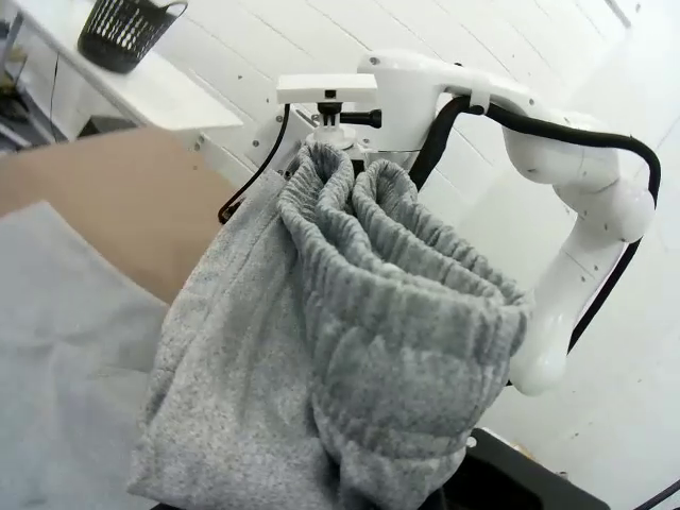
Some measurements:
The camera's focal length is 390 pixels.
Prompt: What is the distance between the camera and the spot at (401,23)?
Response: 1.44 m.

Prompt: the spot at (528,20) vs the spot at (15,169), which is further away
Response: The spot at (528,20).

Prompt: Is the spot at (124,285) less than 0.7 m out from the lens? (yes/no)
Response: Yes.

